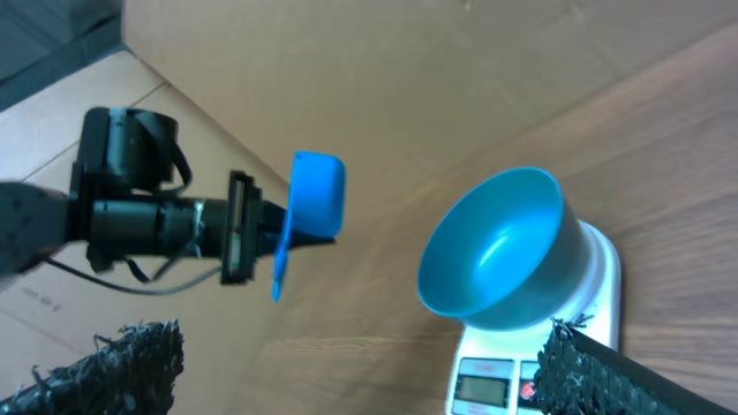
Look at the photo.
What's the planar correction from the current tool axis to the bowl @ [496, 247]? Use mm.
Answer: 144 millimetres to the right / 145 millimetres down
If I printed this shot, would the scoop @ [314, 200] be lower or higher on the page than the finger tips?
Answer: higher
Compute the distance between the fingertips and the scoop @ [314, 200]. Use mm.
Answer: roughly 247 millimetres
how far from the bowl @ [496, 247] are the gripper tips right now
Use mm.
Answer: roughly 356 millimetres
